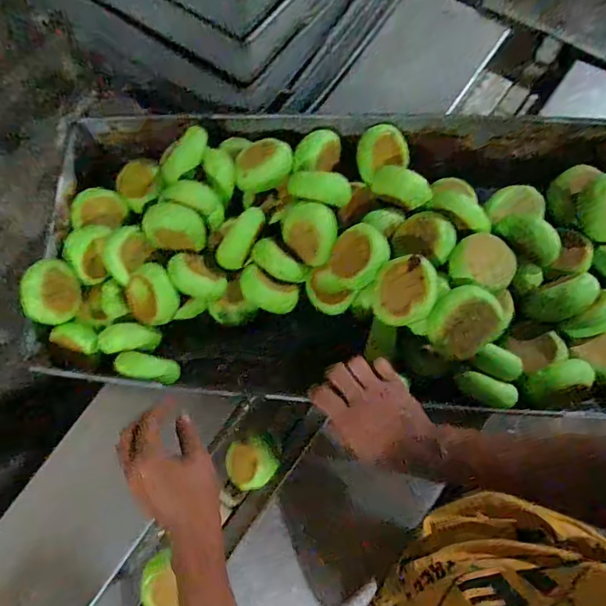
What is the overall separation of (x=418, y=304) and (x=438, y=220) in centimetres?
11.8

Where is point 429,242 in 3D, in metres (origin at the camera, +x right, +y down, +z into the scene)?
(0.151, -0.068, 0.565)

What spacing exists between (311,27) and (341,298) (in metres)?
0.391

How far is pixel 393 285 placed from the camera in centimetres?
51.8

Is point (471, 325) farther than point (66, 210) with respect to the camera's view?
No

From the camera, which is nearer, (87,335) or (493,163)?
(87,335)

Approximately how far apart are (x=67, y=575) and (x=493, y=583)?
0.592m

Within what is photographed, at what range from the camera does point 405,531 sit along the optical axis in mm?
526

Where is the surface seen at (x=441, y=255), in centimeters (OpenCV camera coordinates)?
(16.3, -5.2, 55.6)

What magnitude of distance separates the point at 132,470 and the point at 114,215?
37.9cm

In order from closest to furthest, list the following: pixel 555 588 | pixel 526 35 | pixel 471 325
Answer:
pixel 555 588
pixel 471 325
pixel 526 35

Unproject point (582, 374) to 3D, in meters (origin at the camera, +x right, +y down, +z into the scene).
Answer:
(0.318, 0.085, 0.520)

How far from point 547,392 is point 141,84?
693mm

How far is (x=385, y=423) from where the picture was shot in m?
0.469

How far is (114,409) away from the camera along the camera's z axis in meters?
0.701

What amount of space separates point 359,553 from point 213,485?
8.84 inches

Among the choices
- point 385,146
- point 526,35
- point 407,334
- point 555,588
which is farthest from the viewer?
point 526,35

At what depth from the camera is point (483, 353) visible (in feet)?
1.716

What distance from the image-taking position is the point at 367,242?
56.9 centimetres

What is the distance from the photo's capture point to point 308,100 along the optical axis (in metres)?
0.774

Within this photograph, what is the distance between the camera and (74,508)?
0.650m

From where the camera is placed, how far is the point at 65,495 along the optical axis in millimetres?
650

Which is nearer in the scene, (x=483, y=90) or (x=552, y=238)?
(x=552, y=238)
